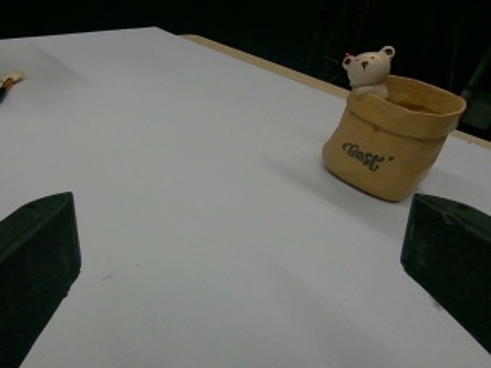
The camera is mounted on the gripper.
Let me know the depth of the tan bear pot. (in meters) Leave out the unit.
0.240
Any idea how wide the tan bear pot is (meters)? Leave out the unit.
0.073
What is the true 3D distance from the tan bear pot at <384, 144> to the small bear at <365, 66> (meters)? Leave out the unit.
0.057
